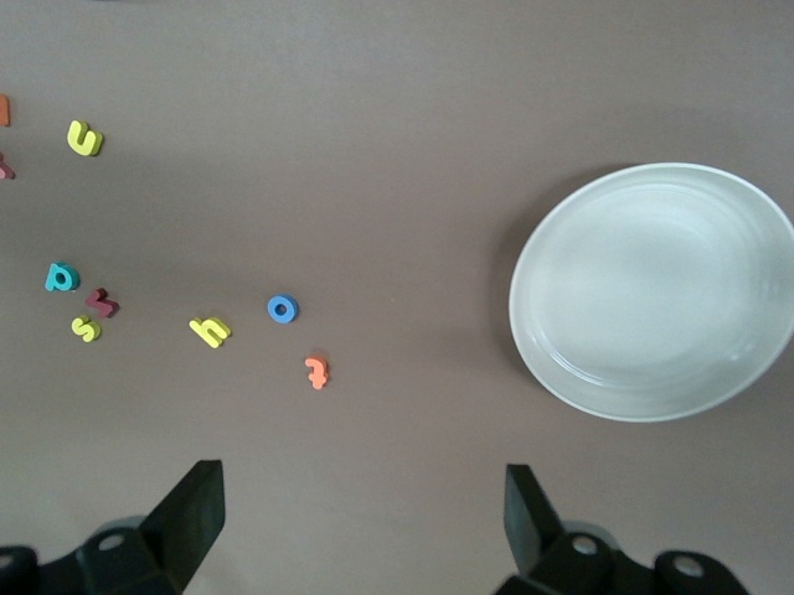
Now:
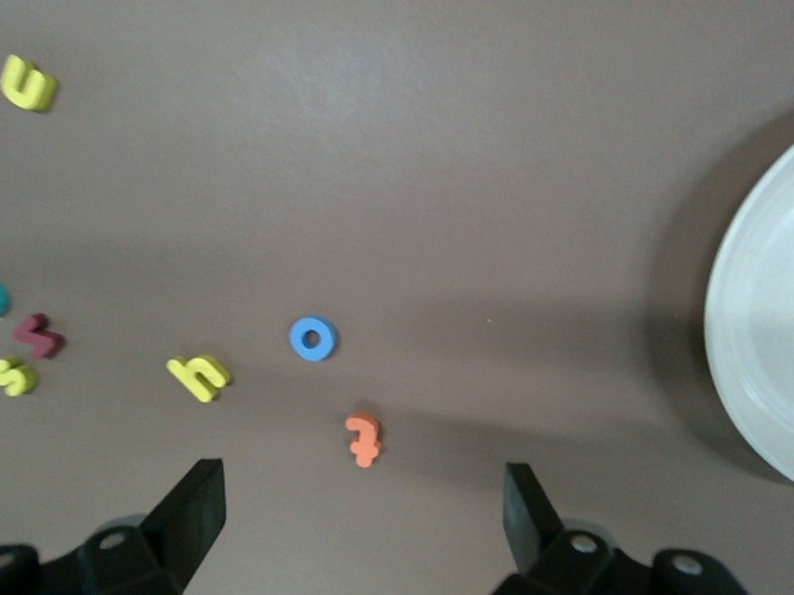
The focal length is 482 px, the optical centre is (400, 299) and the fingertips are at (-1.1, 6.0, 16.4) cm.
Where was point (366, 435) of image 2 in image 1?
[318, 369]
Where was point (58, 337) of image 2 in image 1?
[115, 304]
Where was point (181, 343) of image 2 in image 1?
[197, 310]
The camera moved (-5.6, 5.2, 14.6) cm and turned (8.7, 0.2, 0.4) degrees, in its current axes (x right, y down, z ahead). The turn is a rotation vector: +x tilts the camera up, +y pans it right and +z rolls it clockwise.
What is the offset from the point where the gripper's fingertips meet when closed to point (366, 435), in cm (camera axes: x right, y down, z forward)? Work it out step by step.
Same point in image 1: (318, 369)
Lens distortion: small
Corrected for the turn = (318, 369) rotated by (-8.7, -0.2, -0.4) degrees = (314, 447)
Disparity in x = 314 - 366 = -52 px
Pixels from centre = 314 - 400 = -86 px
Depth = (focal length * move right - pixels from centre * move ahead) / disparity = (482 * (-5.6) - (-86) * 14.6) / (-52) = (-2699.2 - (-1255.6)) / (-52) = -1443.6 / (-52) = 27.8 cm
Right of the camera = (x - centre x) * depth / focal length = (366 - 400) * 27.8 / 482 = -2.0 cm
Down from the camera = (y - centre y) * depth / focal length = (435 - 299) * 27.8 / 482 = 7.8 cm
Offset = (right, down, depth) - fingertips = (-2.0, 7.8, 27.8) - (-1.1, 6.0, 16.4) = (-0.9, 1.8, 11.4) cm
If I closed now, would that point be between the fingertips? no
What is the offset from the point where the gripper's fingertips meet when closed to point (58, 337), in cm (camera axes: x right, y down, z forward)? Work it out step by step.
Same point in image 1: (115, 304)
Lens distortion: small
Corrected for the turn = (115, 304) rotated by (-8.7, -0.2, -0.4) degrees = (109, 380)
Disparity in x = 109 - 58 = 51 px
Pixels from centre = 109 - 400 = -291 px
Depth = (focal length * move right - pixels from centre * move ahead) / disparity = (482 * (-5.6) - (-291) * 14.6) / 51 = (-2699.2 - (-4248.6)) / 51 = 1549.4 / 51 = 30.4 cm
Right of the camera ~ -21.8 cm
Down from the camera ~ 2.5 cm
Offset = (right, down, depth) - fingertips = (-21.8, 2.5, 30.4) - (-1.1, 6.0, 16.4) = (-20.7, -3.5, 14.0) cm
If I closed now, would that point be between the fingertips? no
